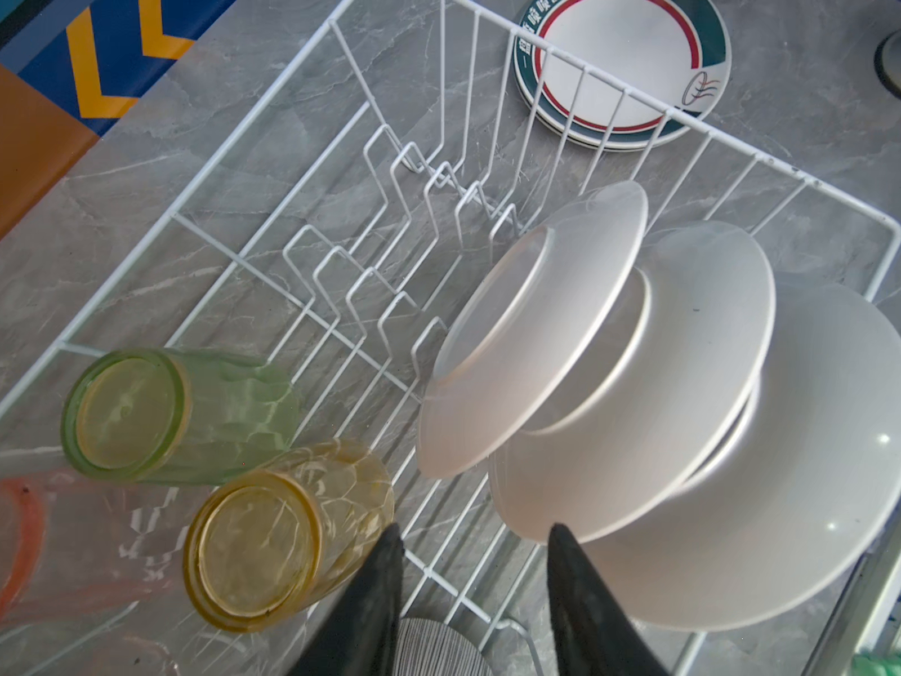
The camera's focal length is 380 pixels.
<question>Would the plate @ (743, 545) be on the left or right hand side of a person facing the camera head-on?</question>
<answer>left</answer>
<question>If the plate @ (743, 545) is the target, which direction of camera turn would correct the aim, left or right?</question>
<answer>right</answer>
